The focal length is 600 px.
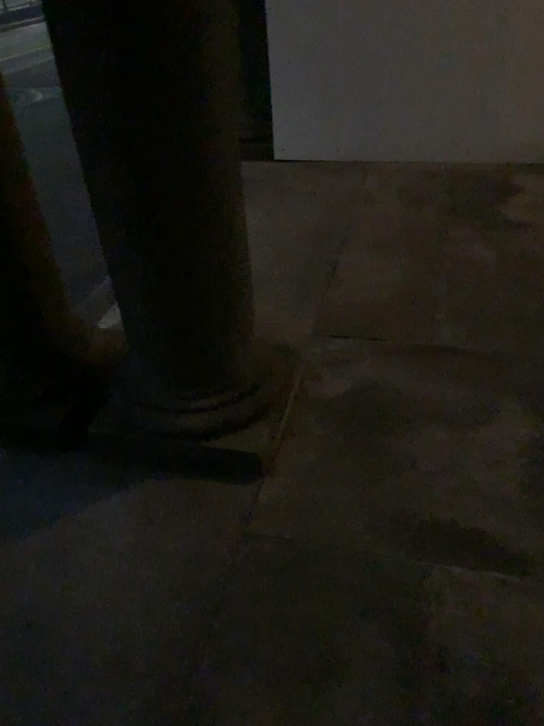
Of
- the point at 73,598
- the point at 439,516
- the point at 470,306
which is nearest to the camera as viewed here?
the point at 73,598

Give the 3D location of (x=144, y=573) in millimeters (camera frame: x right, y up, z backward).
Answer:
(-330, -569, -1569)

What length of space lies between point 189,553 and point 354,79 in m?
3.27

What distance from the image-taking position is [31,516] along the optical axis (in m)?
1.76

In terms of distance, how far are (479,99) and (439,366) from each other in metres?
2.32

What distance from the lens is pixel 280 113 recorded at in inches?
160

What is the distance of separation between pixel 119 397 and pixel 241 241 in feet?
2.23

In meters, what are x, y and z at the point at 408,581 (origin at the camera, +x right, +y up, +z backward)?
(0.34, -0.56, -1.50)

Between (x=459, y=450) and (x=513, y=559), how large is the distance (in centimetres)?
39

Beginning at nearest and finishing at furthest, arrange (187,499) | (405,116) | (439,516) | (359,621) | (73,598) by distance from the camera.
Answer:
(359,621)
(73,598)
(439,516)
(187,499)
(405,116)

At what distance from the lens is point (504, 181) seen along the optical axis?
3.66 metres

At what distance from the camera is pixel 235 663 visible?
1.36 meters

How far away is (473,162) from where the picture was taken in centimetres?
394

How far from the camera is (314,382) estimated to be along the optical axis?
2.18 m

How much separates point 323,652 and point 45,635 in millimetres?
670

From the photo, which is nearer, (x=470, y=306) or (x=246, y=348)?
(x=246, y=348)

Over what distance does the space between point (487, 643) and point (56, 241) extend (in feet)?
11.7

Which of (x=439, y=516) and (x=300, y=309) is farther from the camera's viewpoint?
(x=300, y=309)

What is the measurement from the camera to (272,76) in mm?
3943

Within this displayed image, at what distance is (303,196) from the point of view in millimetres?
3711

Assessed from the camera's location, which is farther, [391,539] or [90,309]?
[90,309]

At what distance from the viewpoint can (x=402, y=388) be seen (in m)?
2.12

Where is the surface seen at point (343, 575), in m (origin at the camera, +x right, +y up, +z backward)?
(0.18, -0.56, -1.52)
